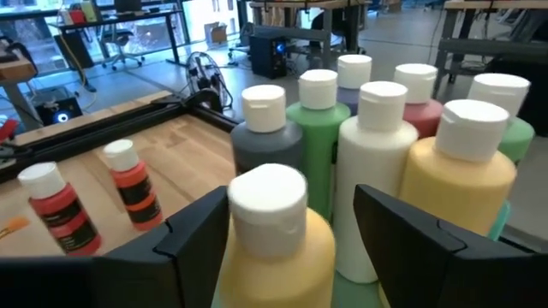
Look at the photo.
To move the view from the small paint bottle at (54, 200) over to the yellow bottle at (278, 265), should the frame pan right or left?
right
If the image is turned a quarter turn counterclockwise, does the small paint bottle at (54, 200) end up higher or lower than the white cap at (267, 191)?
lower
